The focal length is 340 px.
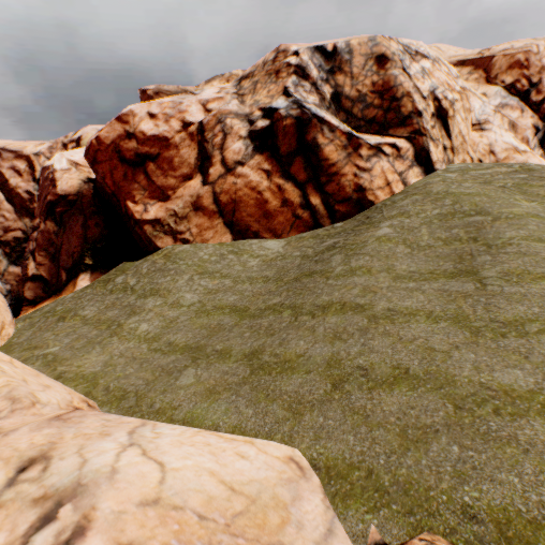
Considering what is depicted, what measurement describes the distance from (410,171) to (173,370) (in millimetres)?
22061

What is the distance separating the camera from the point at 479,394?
7629 mm

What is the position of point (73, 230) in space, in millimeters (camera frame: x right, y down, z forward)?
(-17112, -3585, 29634)

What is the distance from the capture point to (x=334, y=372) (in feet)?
32.0

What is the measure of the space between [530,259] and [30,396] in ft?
56.2

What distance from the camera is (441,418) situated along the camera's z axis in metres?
7.28

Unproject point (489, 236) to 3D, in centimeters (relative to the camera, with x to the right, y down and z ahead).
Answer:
(958, -156, 1527)

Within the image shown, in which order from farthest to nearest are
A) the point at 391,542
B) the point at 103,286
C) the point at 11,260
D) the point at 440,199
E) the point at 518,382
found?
the point at 11,260
the point at 103,286
the point at 440,199
the point at 518,382
the point at 391,542

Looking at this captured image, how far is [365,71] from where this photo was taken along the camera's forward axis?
26.5 metres

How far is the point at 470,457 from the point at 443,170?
24.6 m

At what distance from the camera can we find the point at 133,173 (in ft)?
87.9

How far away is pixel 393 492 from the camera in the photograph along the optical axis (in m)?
6.15

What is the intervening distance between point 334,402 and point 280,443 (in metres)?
1.72

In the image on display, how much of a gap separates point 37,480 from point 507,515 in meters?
7.41

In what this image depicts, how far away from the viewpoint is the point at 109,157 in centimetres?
2649

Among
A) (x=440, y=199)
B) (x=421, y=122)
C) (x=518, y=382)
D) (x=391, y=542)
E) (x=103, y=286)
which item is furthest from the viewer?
(x=421, y=122)

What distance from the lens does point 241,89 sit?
27977mm

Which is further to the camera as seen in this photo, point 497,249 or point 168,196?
point 168,196

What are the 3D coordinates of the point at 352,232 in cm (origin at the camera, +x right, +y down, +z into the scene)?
(480, -238, 2080)

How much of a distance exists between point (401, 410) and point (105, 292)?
2048cm

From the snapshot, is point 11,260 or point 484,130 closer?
point 484,130

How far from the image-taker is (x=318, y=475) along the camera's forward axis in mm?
7000

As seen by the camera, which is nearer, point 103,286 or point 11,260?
point 103,286
